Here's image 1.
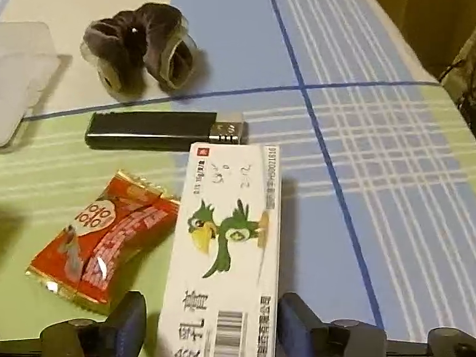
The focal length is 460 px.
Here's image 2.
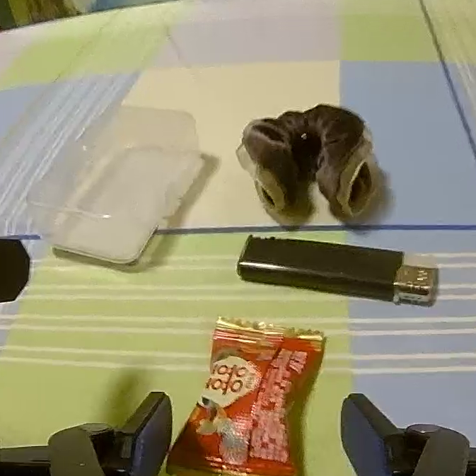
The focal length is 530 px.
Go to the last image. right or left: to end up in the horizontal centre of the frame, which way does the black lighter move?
left

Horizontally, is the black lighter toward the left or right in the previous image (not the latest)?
left

